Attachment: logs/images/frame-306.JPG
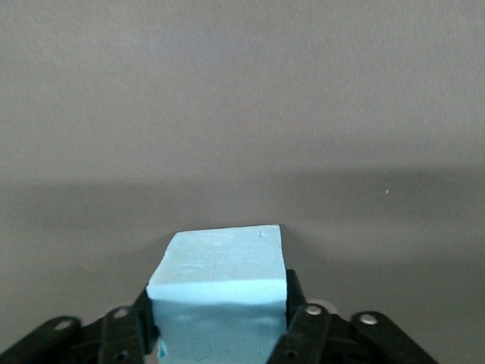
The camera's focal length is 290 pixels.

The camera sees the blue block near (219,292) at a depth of 12 cm.
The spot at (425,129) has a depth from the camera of 16 cm.
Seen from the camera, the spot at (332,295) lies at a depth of 18 cm.
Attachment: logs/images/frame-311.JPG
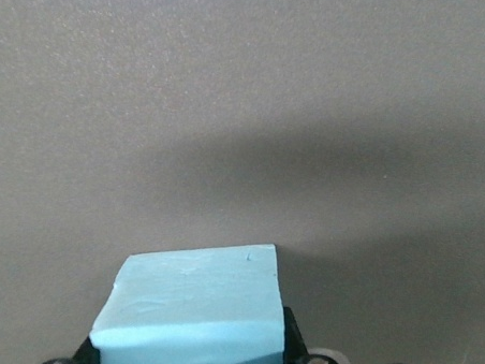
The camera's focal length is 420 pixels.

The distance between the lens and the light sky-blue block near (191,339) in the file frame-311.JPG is 12 cm.
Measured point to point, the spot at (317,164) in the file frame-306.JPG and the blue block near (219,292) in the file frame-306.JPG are 9 cm apart.
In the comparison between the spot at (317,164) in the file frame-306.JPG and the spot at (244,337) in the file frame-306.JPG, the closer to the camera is the spot at (244,337) in the file frame-306.JPG.
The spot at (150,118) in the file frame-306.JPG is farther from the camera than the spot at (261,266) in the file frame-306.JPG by 3 cm.
